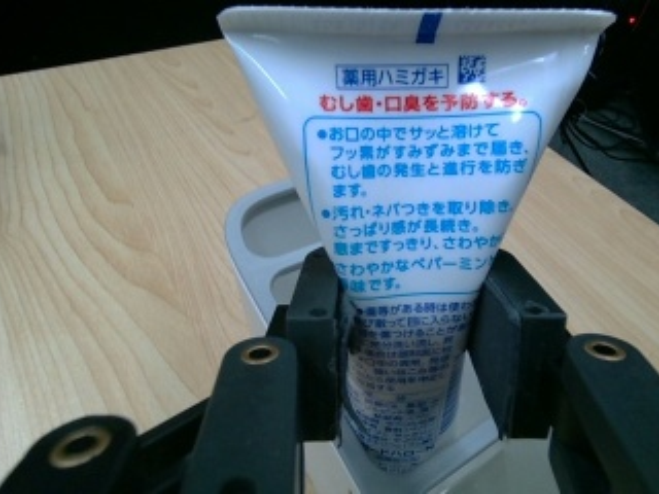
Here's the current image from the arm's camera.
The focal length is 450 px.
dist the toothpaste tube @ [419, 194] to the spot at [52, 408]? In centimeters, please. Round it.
approximately 23 centimeters
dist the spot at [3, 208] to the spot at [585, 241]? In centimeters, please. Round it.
approximately 41 centimeters
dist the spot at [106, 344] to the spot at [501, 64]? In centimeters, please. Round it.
approximately 25 centimeters
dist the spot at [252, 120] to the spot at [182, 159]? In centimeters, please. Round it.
approximately 8 centimeters
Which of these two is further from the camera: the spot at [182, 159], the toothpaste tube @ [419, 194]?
the spot at [182, 159]
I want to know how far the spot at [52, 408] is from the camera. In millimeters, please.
approximately 231 millimeters
